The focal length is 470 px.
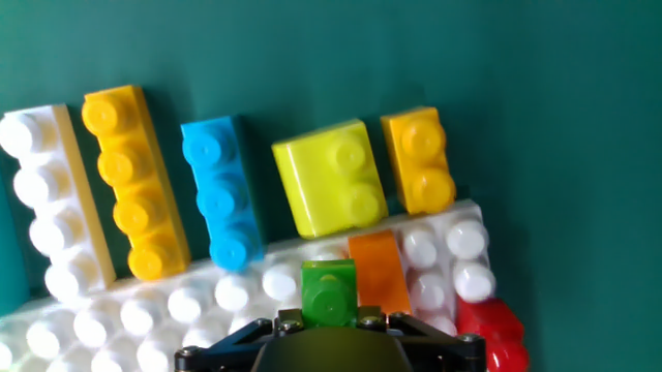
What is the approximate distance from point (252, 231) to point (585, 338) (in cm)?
28.3

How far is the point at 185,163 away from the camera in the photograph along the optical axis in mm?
332

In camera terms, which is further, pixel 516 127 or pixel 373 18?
pixel 516 127

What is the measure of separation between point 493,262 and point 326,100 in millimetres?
178

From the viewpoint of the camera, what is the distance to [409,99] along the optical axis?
13.00 inches

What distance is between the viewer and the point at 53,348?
31.9 centimetres

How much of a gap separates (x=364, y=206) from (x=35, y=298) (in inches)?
9.98

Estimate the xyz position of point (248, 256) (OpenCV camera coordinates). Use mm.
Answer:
(-54, 40, 292)

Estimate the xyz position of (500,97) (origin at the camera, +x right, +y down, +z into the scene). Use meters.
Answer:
(0.117, -0.068, 0.333)

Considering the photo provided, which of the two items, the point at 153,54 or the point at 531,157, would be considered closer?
the point at 153,54

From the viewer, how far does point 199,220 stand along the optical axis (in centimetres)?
34.2

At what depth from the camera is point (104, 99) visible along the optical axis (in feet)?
0.937

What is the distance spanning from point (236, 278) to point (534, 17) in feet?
0.887

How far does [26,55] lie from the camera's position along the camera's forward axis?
1.023ft

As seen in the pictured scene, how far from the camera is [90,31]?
311 mm

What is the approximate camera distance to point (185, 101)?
0.323 metres

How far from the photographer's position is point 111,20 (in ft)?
1.016

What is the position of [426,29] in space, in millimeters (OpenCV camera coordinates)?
(63, -112, 320)

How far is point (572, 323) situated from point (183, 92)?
0.346m

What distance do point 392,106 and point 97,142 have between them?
0.680 feet

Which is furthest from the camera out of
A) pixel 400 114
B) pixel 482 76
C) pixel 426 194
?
pixel 482 76

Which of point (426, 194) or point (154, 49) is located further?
point (154, 49)

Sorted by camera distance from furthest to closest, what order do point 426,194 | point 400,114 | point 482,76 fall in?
point 482,76, point 400,114, point 426,194
